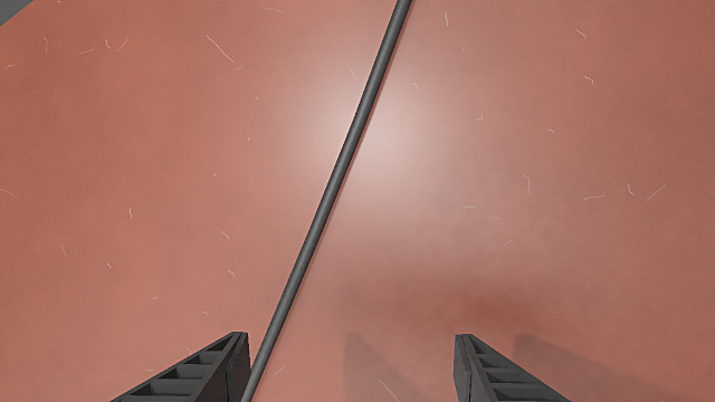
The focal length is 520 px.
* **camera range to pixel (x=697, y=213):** 0.19m
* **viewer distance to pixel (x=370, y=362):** 0.22m
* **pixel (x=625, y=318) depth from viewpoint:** 0.20m
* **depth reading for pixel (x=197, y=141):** 0.24m
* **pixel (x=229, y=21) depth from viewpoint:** 0.24m
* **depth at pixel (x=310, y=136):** 0.23m
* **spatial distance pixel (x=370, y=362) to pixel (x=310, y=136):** 0.10m
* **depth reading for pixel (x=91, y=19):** 0.26m
